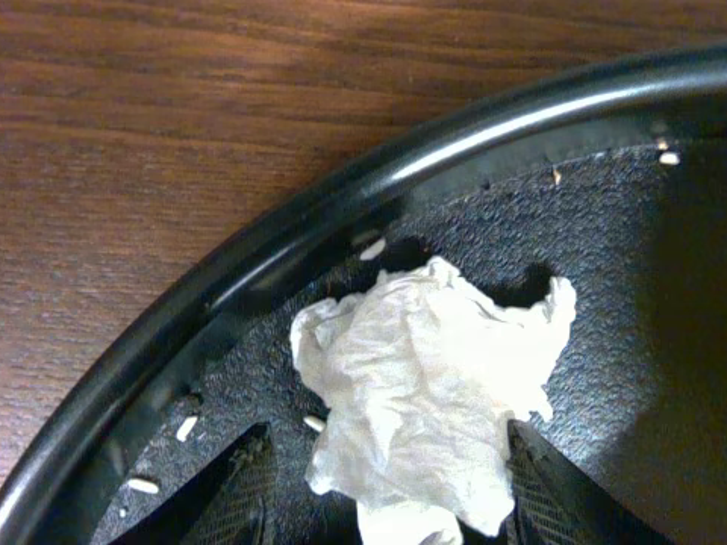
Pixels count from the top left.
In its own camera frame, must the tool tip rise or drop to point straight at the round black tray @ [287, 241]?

up

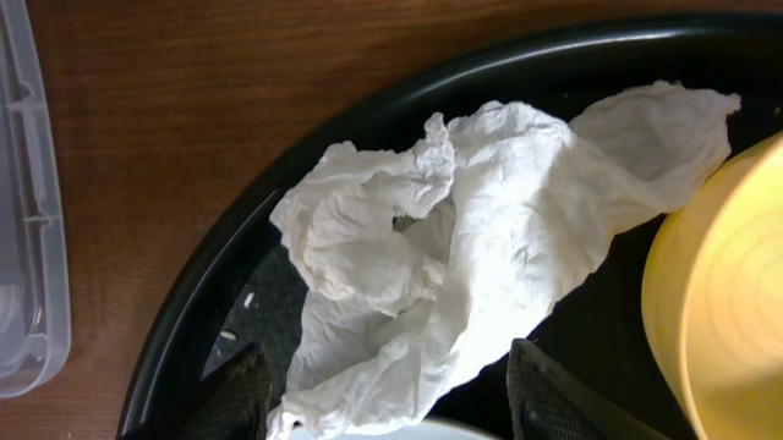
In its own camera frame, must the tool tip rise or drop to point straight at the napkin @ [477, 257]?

up

